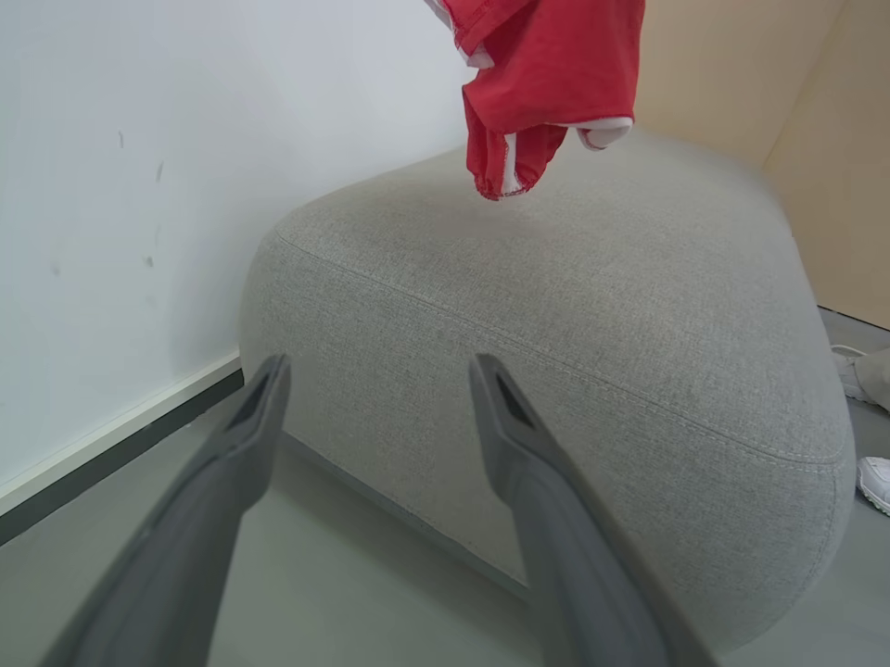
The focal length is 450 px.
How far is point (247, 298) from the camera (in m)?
0.464
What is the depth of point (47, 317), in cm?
42.8
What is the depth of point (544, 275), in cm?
37.6
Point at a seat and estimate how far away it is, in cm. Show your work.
Location: (570, 307)
Endpoints: (253, 260), (854, 445)
Size in pixels = sqrt((854 - 253)^2 + (445 - 260)^2) = 629 px
Real size ≈ 51.0 cm
Distance from the camera = focal length * real size / size in pixels = 450 * 51.0 / 629 = 36.5 cm
